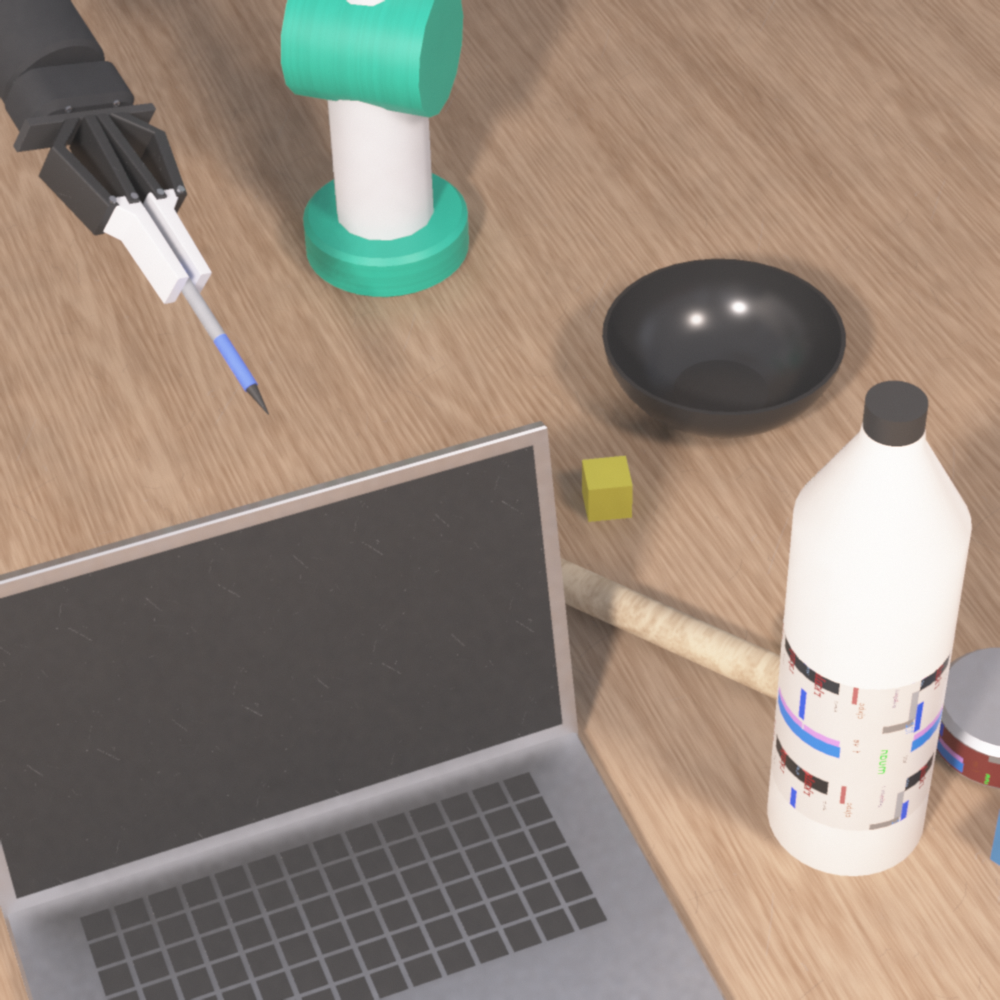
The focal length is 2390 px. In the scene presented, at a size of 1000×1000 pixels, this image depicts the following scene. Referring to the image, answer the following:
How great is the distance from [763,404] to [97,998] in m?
0.609

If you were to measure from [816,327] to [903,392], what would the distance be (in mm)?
471

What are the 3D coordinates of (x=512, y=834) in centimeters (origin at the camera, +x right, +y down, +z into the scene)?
(0.7, 18.6, 132.8)

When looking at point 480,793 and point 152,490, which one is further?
point 152,490

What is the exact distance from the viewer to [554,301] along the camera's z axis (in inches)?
66.28

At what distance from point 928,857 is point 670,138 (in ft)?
2.280

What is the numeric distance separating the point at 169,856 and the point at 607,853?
0.242 meters

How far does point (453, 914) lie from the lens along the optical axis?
1290mm

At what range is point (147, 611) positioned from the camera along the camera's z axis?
1234mm

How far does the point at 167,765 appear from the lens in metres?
1.286

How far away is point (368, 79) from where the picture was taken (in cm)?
157.4

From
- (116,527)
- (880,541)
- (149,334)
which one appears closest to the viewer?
(880,541)

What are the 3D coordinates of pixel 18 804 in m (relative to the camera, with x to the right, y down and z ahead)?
(-0.255, 0.161, 1.263)

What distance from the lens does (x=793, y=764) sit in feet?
4.201

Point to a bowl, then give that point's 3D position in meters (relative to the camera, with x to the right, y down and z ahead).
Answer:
[723,346], at (0.153, -0.105, 1.635)

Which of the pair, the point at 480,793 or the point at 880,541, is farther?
the point at 480,793

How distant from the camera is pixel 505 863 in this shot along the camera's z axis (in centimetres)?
131.4

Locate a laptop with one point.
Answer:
[322, 757]

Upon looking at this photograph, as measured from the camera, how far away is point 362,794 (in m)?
1.346
